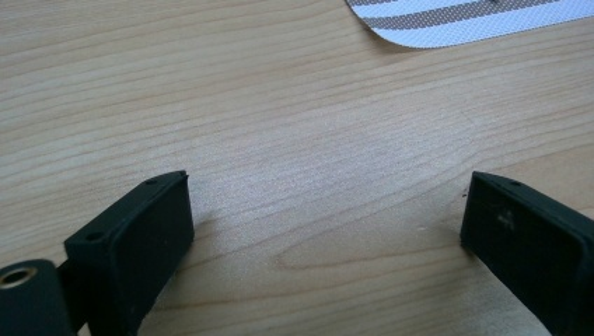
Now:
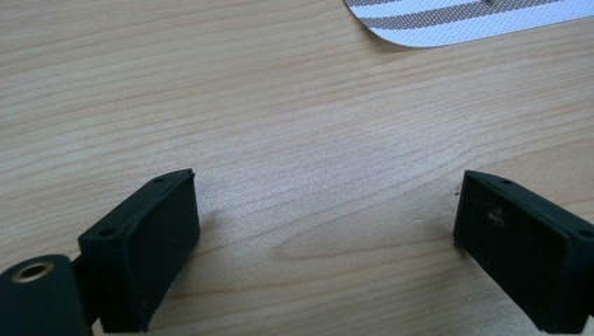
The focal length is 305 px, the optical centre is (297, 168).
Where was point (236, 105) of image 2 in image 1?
[235, 109]
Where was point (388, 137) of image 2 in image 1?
[391, 142]
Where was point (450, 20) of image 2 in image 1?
[454, 19]
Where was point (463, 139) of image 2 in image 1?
[467, 143]
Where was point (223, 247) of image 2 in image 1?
[222, 255]
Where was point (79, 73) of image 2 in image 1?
[75, 76]
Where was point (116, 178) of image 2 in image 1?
[113, 185]
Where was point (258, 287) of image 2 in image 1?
[258, 298]
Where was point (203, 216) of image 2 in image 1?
[200, 222]
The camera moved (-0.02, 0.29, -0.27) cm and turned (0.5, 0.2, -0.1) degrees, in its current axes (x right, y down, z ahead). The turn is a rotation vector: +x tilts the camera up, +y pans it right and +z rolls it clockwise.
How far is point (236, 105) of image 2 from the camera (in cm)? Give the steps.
Match in image 1: (235, 109)
Lens distortion: small
Without the rotation = (235, 109) rotated by (-0.5, -0.2, 0.1) degrees = (234, 112)
Parallax in y = 112 - 105 = 7 px, too small to triangulate
Estimated depth ≈ 12.6 cm
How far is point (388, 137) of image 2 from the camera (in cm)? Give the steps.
Match in image 1: (391, 142)
Lens distortion: small
Without the rotation = (391, 142) rotated by (-0.5, -0.2, 0.1) degrees = (390, 145)
Parallax in y = 145 - 137 = 8 px, too small to triangulate
Estimated depth ≈ 11.9 cm
